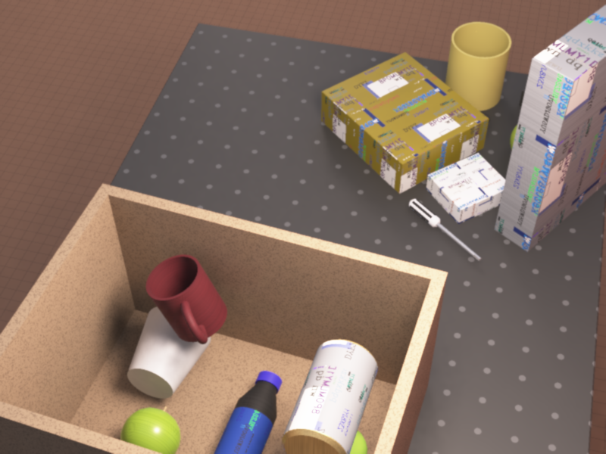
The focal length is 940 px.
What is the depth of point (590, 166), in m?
1.275
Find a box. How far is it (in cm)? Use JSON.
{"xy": [403, 121], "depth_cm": 137.2}
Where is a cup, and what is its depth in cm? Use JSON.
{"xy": [162, 358], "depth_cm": 108.7}
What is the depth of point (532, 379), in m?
1.152
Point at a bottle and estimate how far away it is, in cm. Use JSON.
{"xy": [251, 418], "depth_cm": 106.0}
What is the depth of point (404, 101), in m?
1.401
